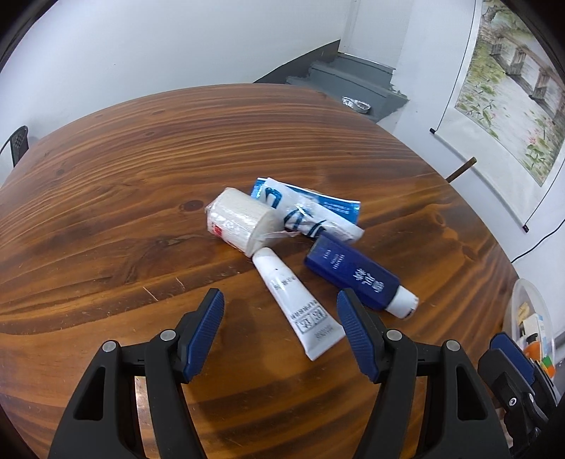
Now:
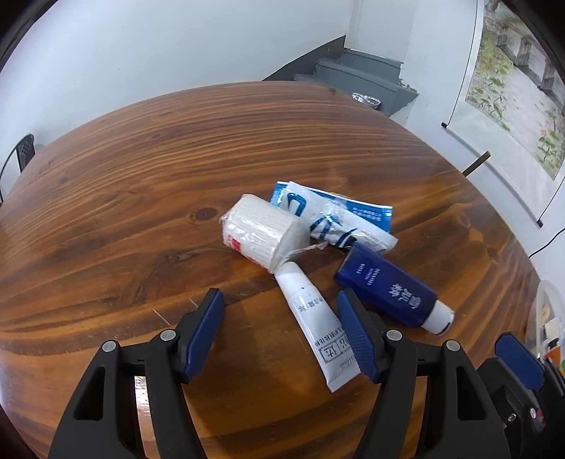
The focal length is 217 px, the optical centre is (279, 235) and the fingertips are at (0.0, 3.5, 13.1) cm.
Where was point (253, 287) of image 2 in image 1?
[232, 268]
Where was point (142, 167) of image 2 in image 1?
[135, 162]
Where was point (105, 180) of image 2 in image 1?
[100, 173]
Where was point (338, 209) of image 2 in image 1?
[310, 203]
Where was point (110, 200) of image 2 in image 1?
[106, 192]
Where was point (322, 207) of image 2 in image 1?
[295, 200]
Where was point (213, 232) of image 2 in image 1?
[199, 221]
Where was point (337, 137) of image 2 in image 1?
[319, 139]
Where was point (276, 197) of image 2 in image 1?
[256, 192]
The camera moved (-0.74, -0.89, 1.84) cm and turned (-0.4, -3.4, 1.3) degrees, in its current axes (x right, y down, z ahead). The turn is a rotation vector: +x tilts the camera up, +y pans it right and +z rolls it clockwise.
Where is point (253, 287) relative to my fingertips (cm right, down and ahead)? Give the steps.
Match in image 1: (232, 268)
Lens distortion: small
Without the rotation = (232, 268) rotated by (0.4, 3.4, -1.3) degrees = (246, 267)
Disparity in y = 267 - 287 = -20 px
Pixels from centre = 267 - 235 = 32 px
Depth = (focal length * move down - pixels from centre * move ahead) / disparity = (217 * (-0.89) - 32 * 1.84) / (-20) = (-193.13 - 58.88) / (-20) = -252.01 / (-20) = 12.6 cm
Right of the camera = (x - centre x) * depth / focal length = (253 - 279) * 12.6 / 217 = -1.5 cm
Down from the camera = (y - centre y) * depth / focal length = (287 - 235) * 12.6 / 217 = 3.0 cm
Offset = (right, down, depth) - fingertips = (-1.5, 3.0, 12.6) - (0.0, 3.5, 13.1) = (-1.5, -0.5, -0.5) cm
Between the fingers? yes
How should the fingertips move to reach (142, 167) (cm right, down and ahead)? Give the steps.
Match in image 1: (135, 162)
Lens distortion: too large to triangulate
Depth: about 20.8 cm
Right of the camera: about -16.0 cm
Down from the camera: about -8.0 cm
Offset = (right, down, depth) - fingertips = (-16.0, -8.0, 20.8) - (0.0, 3.5, 13.1) = (-16.0, -11.5, 7.7) cm
Between the fingers? no
